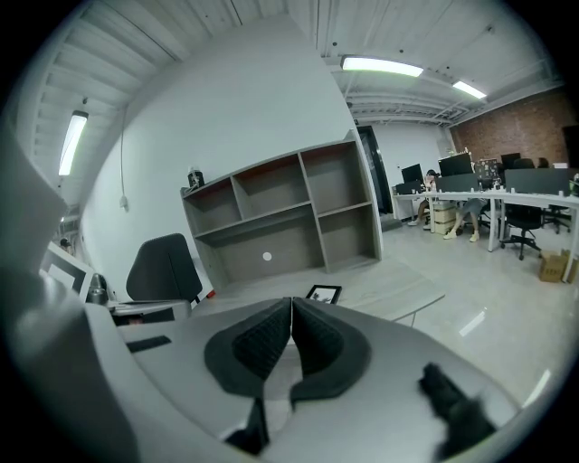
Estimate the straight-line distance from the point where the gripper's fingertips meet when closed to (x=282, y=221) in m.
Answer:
0.60

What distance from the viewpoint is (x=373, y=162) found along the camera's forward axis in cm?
322.9

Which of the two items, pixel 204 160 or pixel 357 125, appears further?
pixel 357 125

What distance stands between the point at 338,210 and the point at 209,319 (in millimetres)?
559

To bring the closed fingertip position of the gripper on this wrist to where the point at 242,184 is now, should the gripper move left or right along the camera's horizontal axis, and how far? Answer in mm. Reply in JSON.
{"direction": "left", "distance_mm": 242}

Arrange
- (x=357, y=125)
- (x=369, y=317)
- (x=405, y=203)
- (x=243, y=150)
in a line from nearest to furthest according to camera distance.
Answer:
(x=369, y=317) < (x=243, y=150) < (x=357, y=125) < (x=405, y=203)

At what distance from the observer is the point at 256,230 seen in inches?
28.38

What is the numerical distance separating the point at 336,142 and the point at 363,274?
564mm

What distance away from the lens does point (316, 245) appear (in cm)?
71.4

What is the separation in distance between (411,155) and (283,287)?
463.9 centimetres

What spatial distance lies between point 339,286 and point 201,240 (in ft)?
2.37

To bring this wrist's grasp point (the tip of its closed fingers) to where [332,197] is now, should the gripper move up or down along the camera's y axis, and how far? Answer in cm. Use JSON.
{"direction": "up", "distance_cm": 22.4}

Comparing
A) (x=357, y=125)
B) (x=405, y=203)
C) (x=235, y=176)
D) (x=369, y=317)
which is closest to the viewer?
(x=369, y=317)

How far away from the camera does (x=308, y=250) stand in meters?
0.72

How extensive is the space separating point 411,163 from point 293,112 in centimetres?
416.9

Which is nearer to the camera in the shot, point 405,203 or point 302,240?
point 302,240

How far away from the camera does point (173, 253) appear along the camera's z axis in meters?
0.59

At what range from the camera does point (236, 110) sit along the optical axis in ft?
1.98

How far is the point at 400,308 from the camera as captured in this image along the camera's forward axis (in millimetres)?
293

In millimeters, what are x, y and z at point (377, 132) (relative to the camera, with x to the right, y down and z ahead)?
(2304, -2665, 2835)

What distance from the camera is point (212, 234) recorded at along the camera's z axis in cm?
73.6

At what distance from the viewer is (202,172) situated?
2.238 ft

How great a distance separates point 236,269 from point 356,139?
91.9cm

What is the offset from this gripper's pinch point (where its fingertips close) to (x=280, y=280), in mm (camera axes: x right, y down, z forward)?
(-50, 199, 561)

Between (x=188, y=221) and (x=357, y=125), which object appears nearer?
(x=188, y=221)

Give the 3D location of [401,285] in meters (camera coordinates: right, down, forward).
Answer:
(0.374, 0.185, 0.376)

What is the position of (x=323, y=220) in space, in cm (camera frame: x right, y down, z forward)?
(16.1, -5.7, 68.9)
